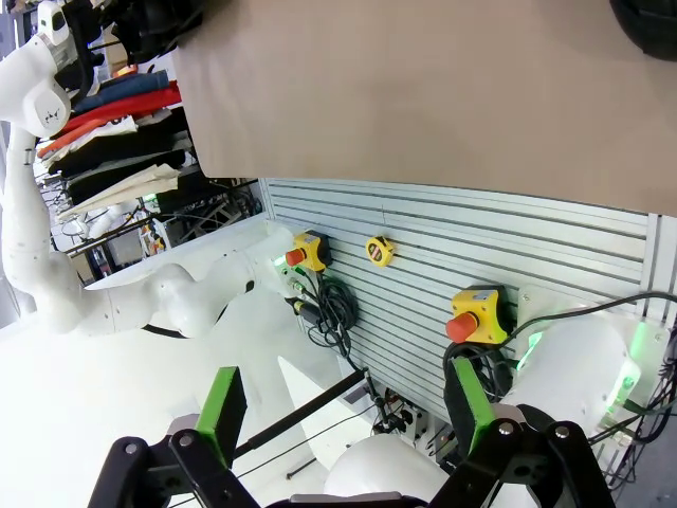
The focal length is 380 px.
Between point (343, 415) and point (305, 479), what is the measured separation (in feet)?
2.357

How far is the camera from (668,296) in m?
0.344

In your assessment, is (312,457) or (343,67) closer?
(343,67)

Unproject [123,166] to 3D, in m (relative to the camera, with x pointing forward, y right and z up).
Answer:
(1.644, -1.059, 0.469)

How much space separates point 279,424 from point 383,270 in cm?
38.1

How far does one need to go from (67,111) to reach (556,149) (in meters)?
0.696

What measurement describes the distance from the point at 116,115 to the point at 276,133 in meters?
1.335

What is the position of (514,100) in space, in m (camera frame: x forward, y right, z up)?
(0.305, 0.161, 0.148)

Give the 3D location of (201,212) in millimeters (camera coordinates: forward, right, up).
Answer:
(3613, -1357, 494)

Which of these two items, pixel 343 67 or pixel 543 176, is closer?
pixel 543 176

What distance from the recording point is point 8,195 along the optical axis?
49.6 cm

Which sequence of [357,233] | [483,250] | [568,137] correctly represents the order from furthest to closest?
[357,233] > [483,250] > [568,137]

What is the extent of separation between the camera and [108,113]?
4.787 feet

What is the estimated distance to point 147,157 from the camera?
1.685 metres

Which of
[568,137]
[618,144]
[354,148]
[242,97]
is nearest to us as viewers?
[618,144]

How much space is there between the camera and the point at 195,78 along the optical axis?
0.852 metres

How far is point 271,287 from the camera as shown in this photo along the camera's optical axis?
103.7 centimetres

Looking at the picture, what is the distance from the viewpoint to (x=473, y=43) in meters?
0.308

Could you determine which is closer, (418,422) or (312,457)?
(418,422)

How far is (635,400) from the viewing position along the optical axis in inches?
15.81

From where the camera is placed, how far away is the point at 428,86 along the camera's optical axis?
373 mm

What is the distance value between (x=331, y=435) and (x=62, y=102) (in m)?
1.265

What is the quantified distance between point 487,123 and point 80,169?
181.8 centimetres
